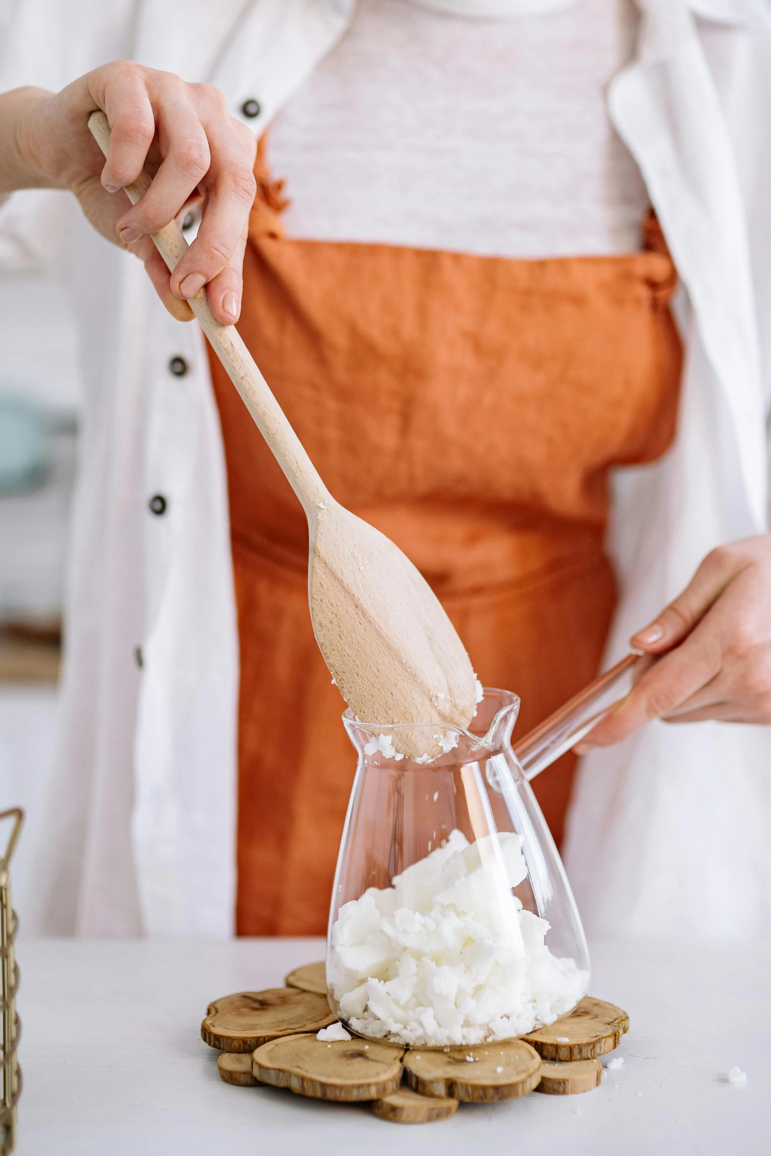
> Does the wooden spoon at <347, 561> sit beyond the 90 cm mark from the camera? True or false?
False.
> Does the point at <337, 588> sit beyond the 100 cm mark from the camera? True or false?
False.
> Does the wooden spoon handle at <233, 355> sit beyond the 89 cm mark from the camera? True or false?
False.
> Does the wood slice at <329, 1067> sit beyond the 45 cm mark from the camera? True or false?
True.
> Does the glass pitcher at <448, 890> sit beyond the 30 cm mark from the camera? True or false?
True.
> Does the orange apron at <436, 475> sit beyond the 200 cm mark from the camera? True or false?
False.
